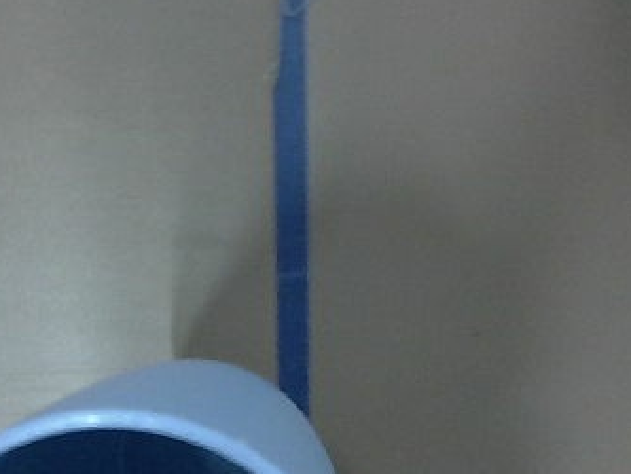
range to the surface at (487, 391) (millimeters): 269
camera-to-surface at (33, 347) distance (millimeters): 273
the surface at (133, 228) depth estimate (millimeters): 265
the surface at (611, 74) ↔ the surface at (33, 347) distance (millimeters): 189
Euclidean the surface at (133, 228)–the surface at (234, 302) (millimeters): 37
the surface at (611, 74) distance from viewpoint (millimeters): 253
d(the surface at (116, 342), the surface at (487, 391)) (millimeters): 115
